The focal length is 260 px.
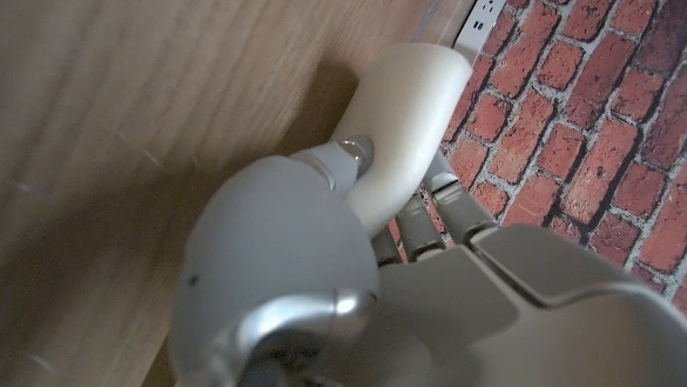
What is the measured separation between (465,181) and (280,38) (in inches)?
18.65

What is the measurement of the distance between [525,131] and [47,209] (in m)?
0.61

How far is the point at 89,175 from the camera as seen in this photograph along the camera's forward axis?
0.225ft

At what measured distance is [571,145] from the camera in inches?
18.77

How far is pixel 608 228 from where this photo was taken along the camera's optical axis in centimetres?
44.3

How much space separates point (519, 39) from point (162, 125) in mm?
662

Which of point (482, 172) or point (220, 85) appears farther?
point (482, 172)

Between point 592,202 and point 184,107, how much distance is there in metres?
0.62

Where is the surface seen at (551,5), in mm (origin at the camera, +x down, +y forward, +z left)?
(-342, 528, -414)

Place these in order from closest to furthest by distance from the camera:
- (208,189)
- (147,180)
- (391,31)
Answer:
(147,180), (208,189), (391,31)

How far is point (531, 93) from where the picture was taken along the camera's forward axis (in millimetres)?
506

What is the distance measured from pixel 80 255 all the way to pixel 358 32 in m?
0.15

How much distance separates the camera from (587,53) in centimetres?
50.0

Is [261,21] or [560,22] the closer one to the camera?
[261,21]

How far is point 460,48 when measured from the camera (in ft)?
1.55

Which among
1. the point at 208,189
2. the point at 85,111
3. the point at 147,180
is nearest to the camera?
the point at 85,111

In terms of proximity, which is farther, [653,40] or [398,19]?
[653,40]

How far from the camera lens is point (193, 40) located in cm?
7.5

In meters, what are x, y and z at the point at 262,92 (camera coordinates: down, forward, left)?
(-0.037, 0.106, 0.032)

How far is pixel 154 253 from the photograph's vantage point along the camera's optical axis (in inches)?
3.79

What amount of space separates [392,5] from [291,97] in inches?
4.26

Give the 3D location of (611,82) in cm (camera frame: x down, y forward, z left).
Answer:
(-18.6, 48.2, -49.4)

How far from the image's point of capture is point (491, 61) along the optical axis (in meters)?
0.53
